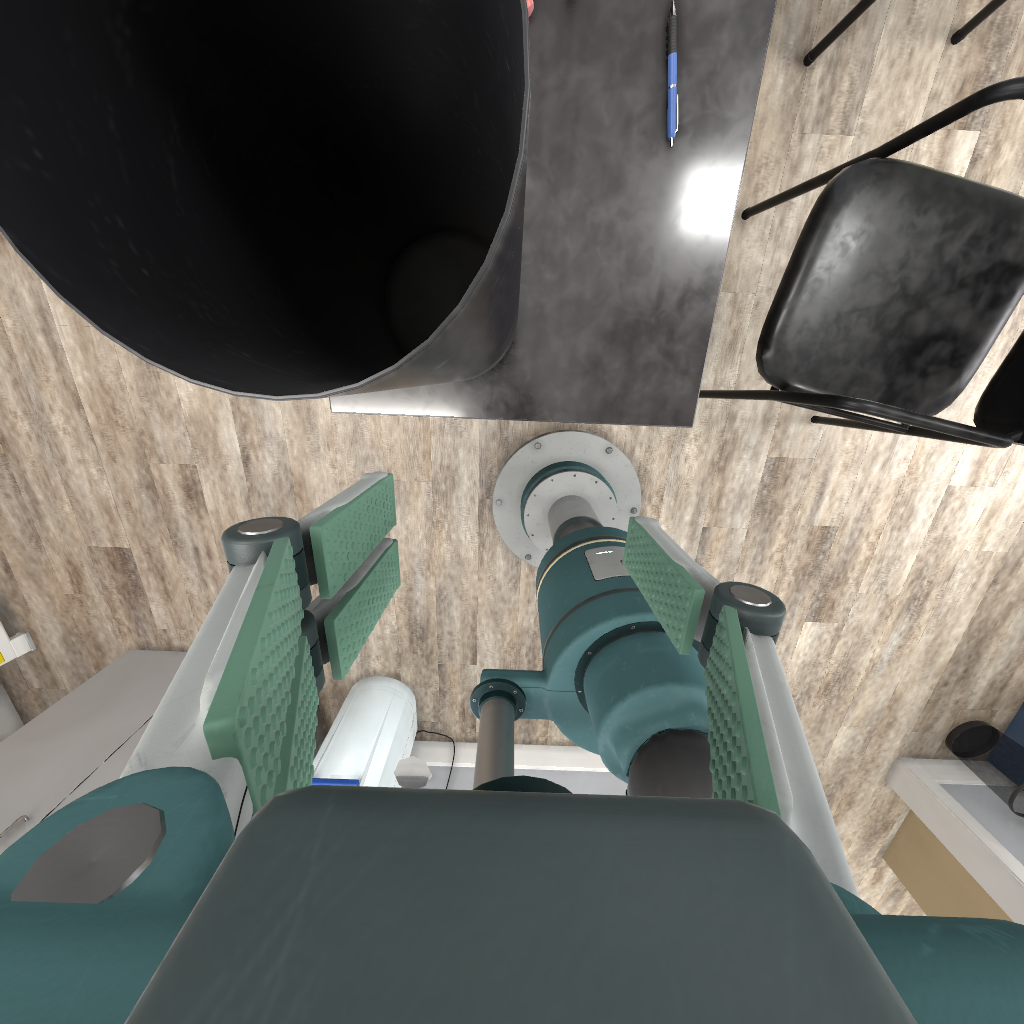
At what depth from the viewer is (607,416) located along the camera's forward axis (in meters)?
0.62

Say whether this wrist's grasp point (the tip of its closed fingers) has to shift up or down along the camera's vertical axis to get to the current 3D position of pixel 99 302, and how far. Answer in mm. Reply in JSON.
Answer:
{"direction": "up", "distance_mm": 104}

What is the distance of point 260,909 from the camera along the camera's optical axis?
1.7 cm

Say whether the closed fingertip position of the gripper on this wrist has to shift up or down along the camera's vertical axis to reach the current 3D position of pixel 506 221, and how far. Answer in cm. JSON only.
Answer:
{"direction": "up", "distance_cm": 12.1}

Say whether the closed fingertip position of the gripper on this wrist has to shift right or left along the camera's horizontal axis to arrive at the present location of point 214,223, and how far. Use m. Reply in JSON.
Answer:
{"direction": "left", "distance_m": 0.190}

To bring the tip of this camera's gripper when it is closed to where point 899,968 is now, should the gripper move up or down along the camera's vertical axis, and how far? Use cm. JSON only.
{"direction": "down", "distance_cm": 1.9}

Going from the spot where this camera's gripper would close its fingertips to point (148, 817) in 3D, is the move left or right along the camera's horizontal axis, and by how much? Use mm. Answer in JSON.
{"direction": "left", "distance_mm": 38}

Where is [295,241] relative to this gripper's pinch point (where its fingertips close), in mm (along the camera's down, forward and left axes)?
(-253, 155, 188)

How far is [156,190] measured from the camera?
0.20m

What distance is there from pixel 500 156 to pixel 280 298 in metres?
0.20

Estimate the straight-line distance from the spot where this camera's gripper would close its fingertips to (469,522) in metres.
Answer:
1.34

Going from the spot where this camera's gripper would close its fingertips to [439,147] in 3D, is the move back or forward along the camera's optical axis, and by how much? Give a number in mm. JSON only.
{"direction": "forward", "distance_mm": 150}

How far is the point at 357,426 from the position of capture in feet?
4.53

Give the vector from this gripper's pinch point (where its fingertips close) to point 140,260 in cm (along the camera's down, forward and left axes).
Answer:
(-14.2, 1.3, 18.4)

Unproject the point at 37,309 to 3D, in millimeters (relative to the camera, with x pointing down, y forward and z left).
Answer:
(-671, 1260, 1573)

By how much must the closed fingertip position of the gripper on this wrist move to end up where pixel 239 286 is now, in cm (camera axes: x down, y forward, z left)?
(-17.0, 8.2, 18.4)

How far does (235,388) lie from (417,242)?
0.50 meters

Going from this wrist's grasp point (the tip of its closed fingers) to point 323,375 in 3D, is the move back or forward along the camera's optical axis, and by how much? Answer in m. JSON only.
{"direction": "forward", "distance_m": 0.088}

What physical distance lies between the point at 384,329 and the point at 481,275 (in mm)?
476

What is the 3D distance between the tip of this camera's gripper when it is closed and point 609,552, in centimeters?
58.9
